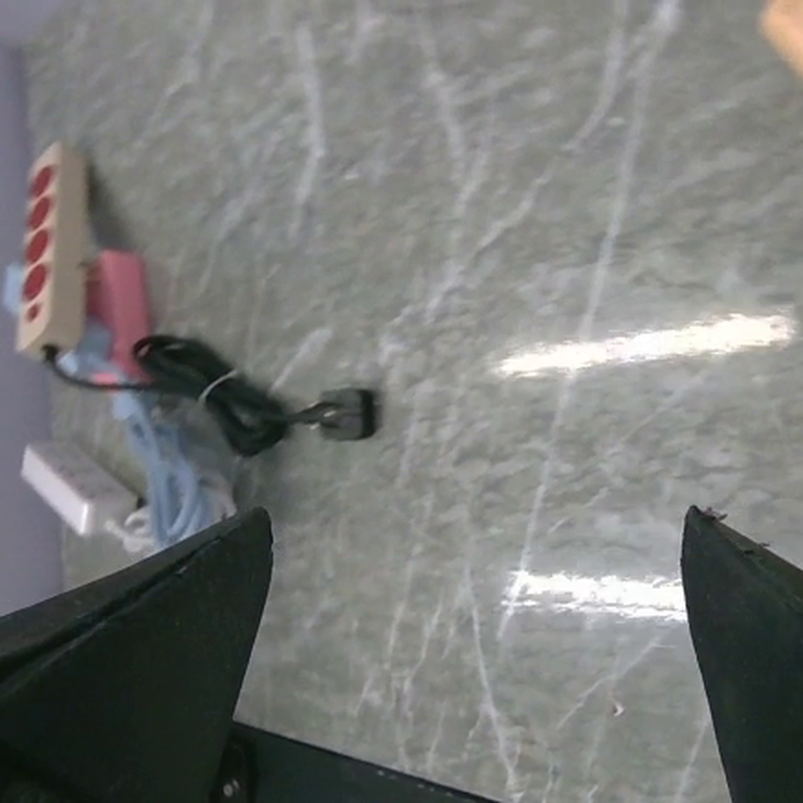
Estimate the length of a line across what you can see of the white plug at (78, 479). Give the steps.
Physical size ≈ 5.8 cm
Endpoints: (52, 506), (96, 462)
Size in the image = √((96 − 52)² + (506 − 462)²) = 62 px
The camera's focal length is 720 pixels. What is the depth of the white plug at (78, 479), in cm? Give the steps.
Distance from the camera = focal length × physical size / size in the image = 720 × 5.8 / 62 = 67.4 cm
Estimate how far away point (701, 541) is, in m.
0.135
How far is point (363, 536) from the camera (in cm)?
50.3
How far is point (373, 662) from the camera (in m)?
0.504
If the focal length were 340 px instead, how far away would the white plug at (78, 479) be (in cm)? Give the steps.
Distance from the camera = focal length × physical size / size in the image = 340 × 5.8 / 62 = 31.8 cm
